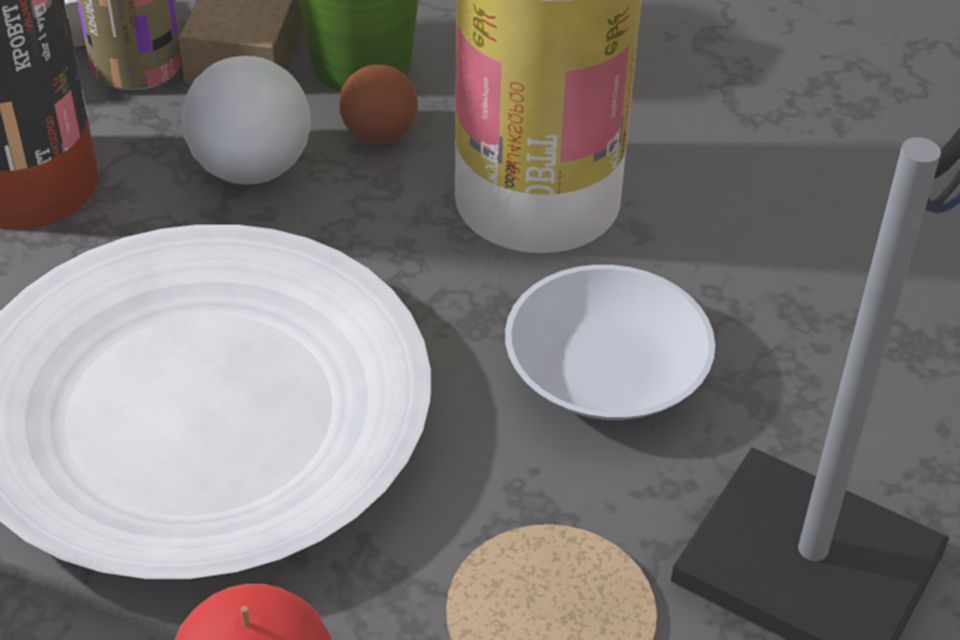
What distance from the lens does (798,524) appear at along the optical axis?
71.3 cm

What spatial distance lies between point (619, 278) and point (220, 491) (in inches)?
8.72

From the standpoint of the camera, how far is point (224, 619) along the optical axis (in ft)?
2.044

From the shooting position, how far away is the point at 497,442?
76.1 cm

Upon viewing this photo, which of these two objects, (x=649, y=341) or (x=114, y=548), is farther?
(x=649, y=341)

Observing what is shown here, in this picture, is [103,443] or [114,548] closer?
[114,548]

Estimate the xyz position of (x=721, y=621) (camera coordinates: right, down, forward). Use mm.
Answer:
(101, 127, 695)

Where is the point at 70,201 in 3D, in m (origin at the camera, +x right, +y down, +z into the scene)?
(-0.212, -0.061, 0.859)

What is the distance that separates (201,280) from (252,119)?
8.7 centimetres

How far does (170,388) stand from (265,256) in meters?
0.087

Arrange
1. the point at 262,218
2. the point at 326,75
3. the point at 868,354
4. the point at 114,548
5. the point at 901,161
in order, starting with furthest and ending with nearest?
the point at 326,75, the point at 262,218, the point at 114,548, the point at 868,354, the point at 901,161

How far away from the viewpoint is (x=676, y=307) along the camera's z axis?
802 mm

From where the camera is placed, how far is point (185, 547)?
70.0 cm

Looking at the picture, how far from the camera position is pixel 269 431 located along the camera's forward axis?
2.487ft

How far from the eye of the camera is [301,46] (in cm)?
96.8

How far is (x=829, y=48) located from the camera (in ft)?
3.199

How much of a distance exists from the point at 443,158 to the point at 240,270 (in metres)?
0.143
